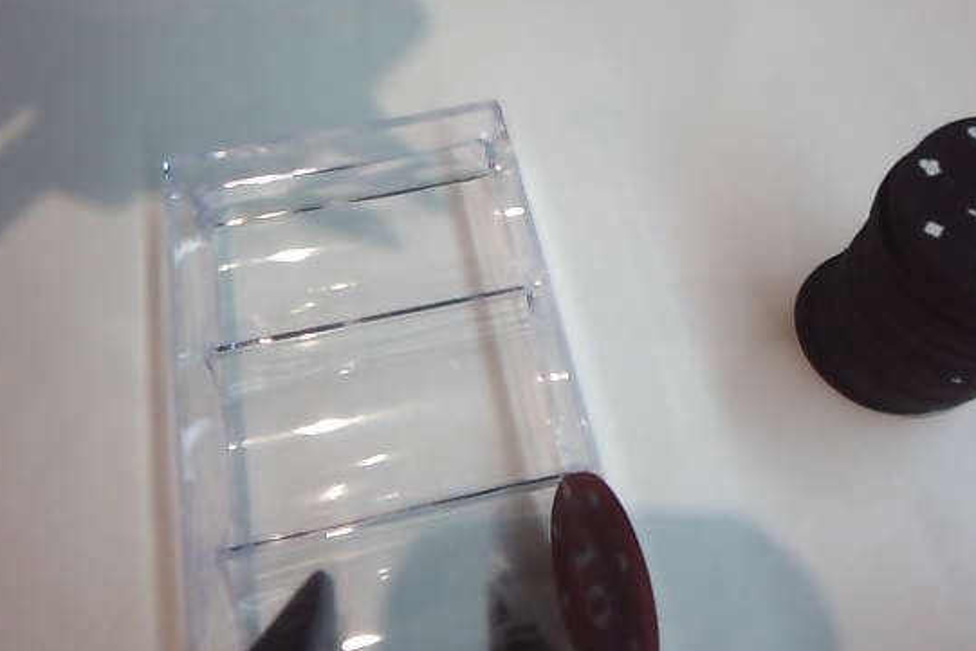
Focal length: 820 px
the chip near (603, 595) depth value (inches) = 5.4
the chip near (603, 595) lateral displacement (inches; positive means right) = 1.1
